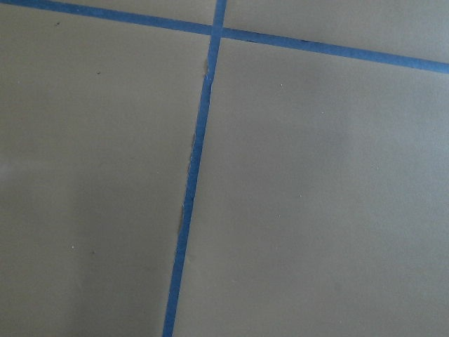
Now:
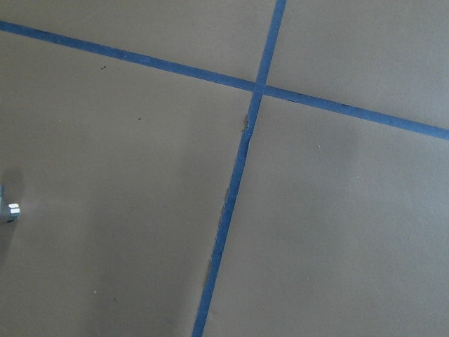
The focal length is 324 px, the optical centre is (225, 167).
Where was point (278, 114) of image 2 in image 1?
[238, 55]
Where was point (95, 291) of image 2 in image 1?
[73, 246]
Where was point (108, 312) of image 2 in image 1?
[88, 264]
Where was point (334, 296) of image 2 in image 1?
[306, 230]
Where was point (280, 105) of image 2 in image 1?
[240, 47]
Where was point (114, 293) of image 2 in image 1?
[91, 247]
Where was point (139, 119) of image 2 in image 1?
[98, 73]
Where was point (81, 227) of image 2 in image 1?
[52, 185]
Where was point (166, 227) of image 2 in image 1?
[136, 178]
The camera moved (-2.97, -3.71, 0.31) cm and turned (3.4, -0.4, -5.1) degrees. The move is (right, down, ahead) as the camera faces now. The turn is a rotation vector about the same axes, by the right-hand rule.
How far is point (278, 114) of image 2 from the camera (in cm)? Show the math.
Match in image 1: (238, 55)
Lens distortion: small
Corrected for the turn = (238, 55) rotated by (-3.4, 0.4, 5.1) degrees = (249, 78)
Parallax in y = 78 - 114 = -36 px
Pixels from centre = 78 - 167 = -89 px
Depth = (focal length × move down - pixels from centre × move ahead) / parallax = (324 × (-3.71) - (-89) × 0.31) / (-36) = (-1202.04 - (-27.59)) / (-36) = -1174.45 / (-36) = 32.6 cm
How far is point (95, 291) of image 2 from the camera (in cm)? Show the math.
Match in image 1: (73, 246)
Lens distortion: small
Corrected for the turn = (73, 246) rotated by (-3.4, 0.4, 5.1) degrees = (66, 252)
Parallax in y = 252 - 291 = -39 px
Pixels from centre = 252 - 167 = 85 px
Depth = (focal length × move down - pixels from centre × move ahead) / parallax = (324 × (-3.71) - 85 × 0.31) / (-39) = (-1202.04 - 26.35) / (-39) = -1228.39 / (-39) = 31.5 cm
